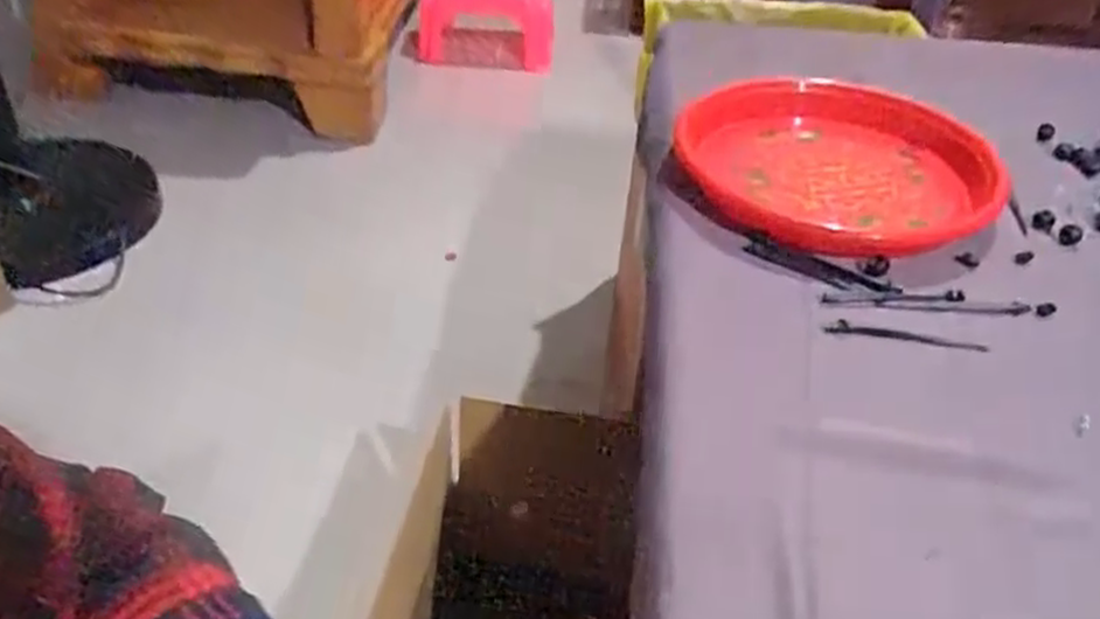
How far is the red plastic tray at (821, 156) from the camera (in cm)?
71.2
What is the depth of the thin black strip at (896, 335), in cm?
57.9
